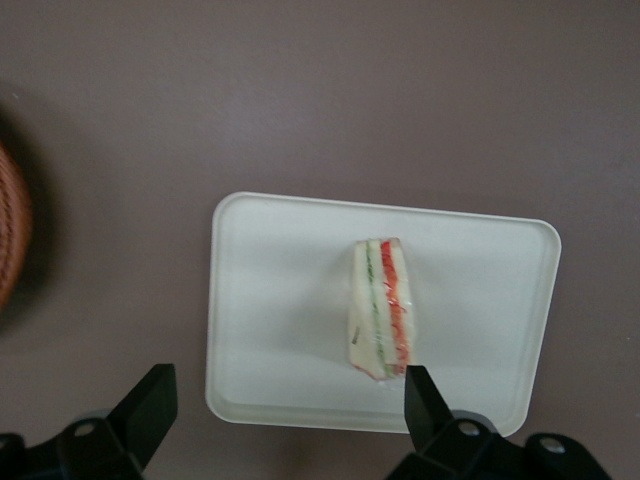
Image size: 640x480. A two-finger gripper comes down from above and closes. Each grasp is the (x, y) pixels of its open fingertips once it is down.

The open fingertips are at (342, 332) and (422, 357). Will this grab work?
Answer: Yes

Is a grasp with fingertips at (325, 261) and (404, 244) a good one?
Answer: No

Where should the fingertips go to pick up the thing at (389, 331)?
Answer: [[349, 322], [422, 314]]

